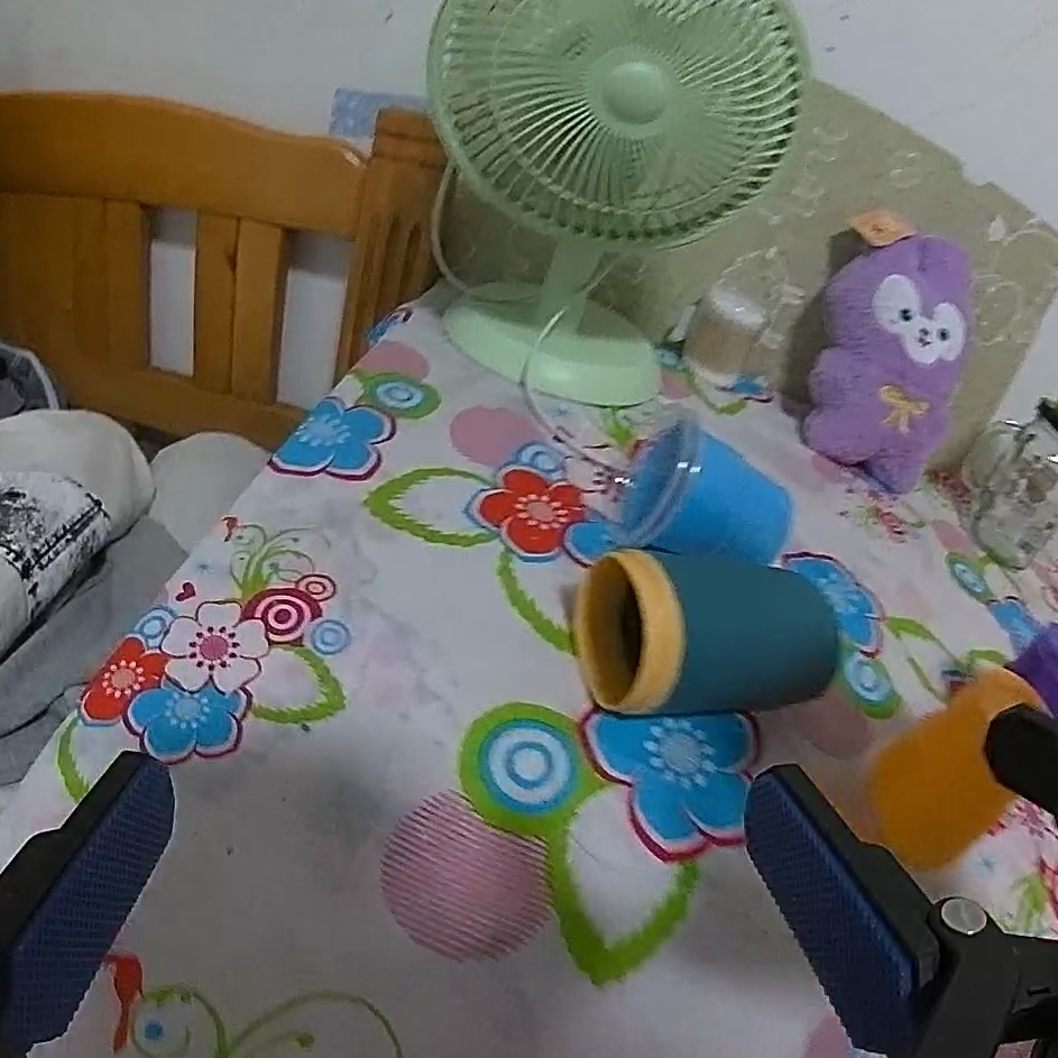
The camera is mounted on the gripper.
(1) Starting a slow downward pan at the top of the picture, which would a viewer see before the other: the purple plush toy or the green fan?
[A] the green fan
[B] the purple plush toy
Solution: [A]
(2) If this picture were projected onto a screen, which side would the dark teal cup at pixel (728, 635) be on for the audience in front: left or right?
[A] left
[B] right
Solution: [B]
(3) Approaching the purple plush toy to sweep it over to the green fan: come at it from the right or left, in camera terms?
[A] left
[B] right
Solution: [B]
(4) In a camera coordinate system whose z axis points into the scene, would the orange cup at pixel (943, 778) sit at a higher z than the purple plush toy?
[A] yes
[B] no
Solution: [B]
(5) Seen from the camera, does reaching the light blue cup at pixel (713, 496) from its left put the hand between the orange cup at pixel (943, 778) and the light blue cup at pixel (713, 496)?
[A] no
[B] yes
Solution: [A]
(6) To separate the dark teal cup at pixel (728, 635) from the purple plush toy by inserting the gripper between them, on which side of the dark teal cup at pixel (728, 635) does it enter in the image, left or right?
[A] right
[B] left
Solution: [A]
